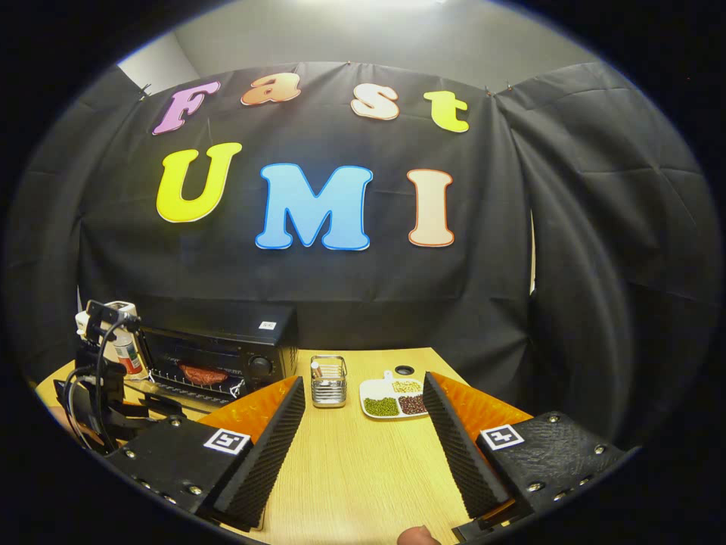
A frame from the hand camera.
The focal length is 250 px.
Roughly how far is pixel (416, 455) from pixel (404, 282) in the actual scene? 54.3 centimeters.
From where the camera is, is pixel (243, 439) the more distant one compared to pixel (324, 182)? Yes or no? No.
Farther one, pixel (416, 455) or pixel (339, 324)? Pixel (339, 324).
